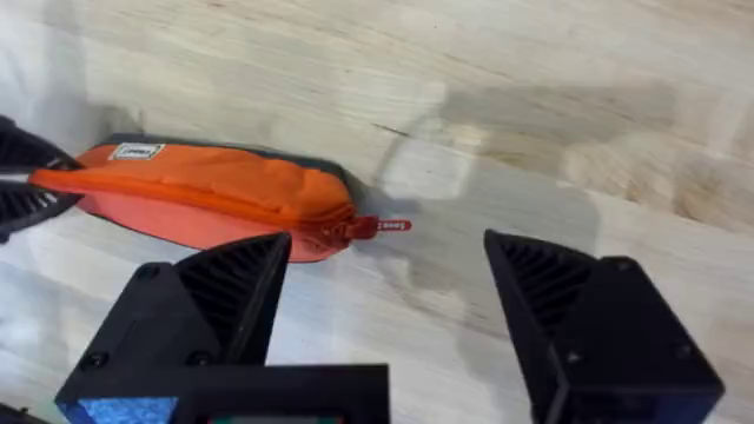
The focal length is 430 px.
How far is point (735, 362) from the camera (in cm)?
32.3
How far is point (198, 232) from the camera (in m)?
0.299
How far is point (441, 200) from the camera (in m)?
0.342
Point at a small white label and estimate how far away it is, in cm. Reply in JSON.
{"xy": [132, 151], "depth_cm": 32.0}
